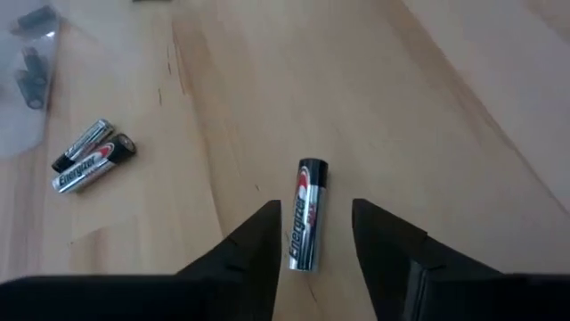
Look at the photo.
After turning the picture upside down, would the black-and-silver battery @ 313,168 end up nearer the top edge than the dark battery @ 32,92?
Answer:
Yes.
If both were the same real size, which would look bigger in the photo: the black-and-silver battery @ 313,168 or the dark battery @ 32,92?
Answer:
The black-and-silver battery.
